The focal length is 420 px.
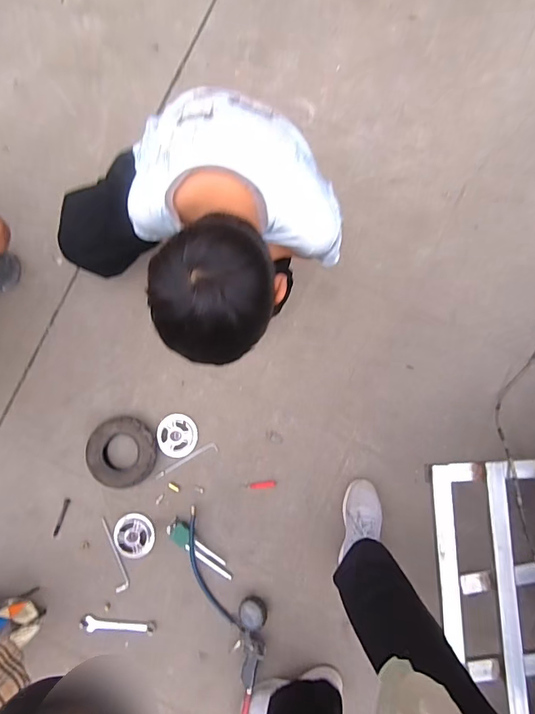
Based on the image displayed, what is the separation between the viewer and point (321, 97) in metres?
1.242

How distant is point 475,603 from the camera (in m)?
0.903

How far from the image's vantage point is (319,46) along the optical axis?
125.6 centimetres

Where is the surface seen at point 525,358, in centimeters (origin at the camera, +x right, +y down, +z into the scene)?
(68.7, 0.4, 110.6)

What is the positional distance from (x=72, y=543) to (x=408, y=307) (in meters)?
1.123

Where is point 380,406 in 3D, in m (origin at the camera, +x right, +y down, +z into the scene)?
(0.306, 0.132, 1.124)

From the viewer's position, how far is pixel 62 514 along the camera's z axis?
114.1 centimetres

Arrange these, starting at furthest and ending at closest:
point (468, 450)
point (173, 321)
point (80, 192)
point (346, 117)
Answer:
point (346, 117) > point (468, 450) > point (80, 192) > point (173, 321)

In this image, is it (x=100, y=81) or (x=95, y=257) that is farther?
(x=100, y=81)

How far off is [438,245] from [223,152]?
748 millimetres

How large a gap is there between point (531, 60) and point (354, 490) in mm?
1323

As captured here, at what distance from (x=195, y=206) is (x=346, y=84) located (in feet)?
2.967

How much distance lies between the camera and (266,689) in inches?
40.30

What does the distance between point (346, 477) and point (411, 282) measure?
56.0 cm

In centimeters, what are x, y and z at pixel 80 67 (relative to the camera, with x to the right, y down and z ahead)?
(-58.8, -91.1, 130.8)

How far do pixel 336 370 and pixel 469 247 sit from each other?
499mm

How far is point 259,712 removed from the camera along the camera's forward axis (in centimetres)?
101.6

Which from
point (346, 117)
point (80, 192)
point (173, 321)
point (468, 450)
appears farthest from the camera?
point (346, 117)

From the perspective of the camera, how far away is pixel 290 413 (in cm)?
113.2

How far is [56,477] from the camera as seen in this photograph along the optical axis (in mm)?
1161

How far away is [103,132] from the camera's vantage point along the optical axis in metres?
1.277

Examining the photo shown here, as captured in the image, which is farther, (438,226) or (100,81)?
(100,81)

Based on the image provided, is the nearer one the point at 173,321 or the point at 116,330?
the point at 173,321
